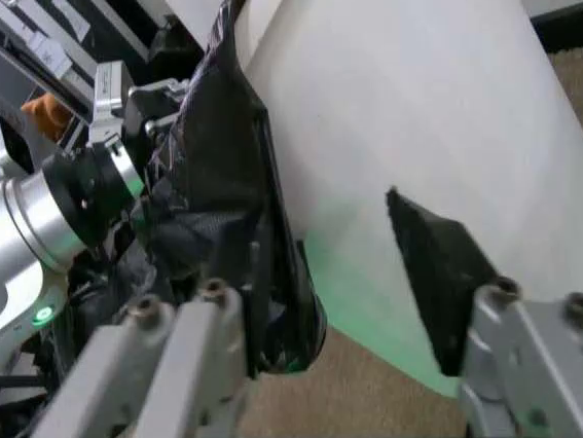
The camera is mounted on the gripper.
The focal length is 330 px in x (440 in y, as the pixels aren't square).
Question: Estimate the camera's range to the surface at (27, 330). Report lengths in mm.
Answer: About 264 mm

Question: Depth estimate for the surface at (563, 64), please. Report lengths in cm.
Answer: About 47.1 cm

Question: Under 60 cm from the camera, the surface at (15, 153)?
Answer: Yes

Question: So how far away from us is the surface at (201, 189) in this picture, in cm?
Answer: About 14.0 cm

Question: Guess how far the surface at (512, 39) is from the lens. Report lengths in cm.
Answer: About 16.4 cm

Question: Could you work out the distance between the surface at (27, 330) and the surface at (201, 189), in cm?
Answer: About 22.4 cm

